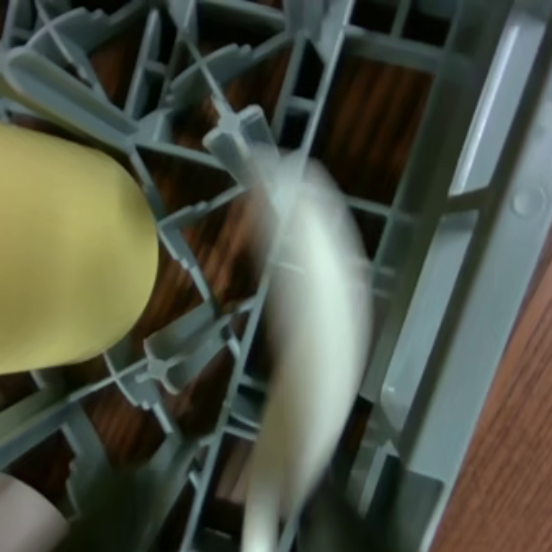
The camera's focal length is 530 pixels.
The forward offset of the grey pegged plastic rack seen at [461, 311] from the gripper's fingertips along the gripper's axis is 1.6 cm.
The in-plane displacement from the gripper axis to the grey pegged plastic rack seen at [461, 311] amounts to 4.4 cm to the right and 2.8 cm up.
